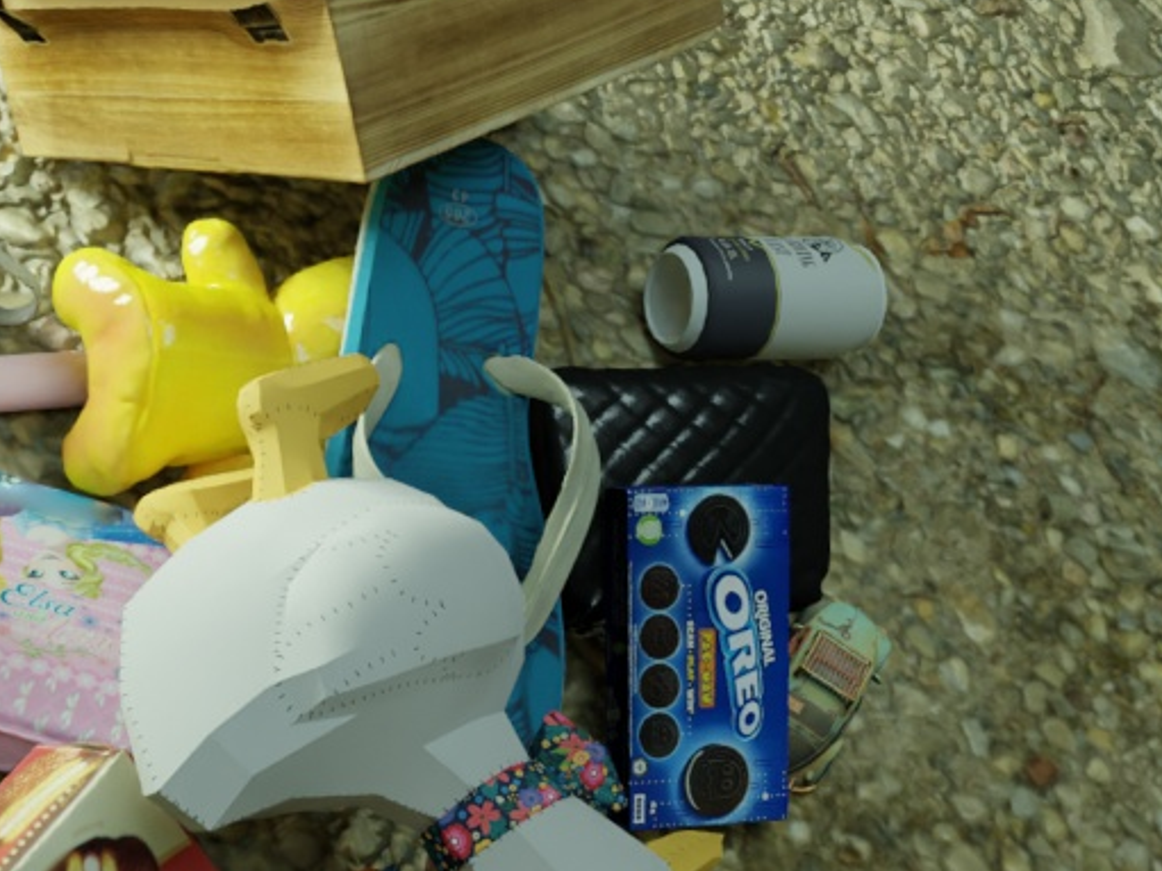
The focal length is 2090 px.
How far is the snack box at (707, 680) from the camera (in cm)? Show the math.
Opposite edges: (707, 485), (707, 829)
Physical size parallel to the image plane ~ 15.2 cm
Size in pixels = 829 - 485 = 344 px
Distance = focal length * physical size / size in pixels = 2090 * 15.2 / 344 = 92.3 cm
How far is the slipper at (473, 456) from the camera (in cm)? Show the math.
Opposite edges: (500, 143), (523, 742)
Physical size parallel to the image plane ~ 25.5 cm
Size in pixels = sqrt((523 - 500)**2 + (742 - 143)**2) = 599 px
Distance = focal length * physical size / size in pixels = 2090 * 25.5 / 599 = 89.0 cm
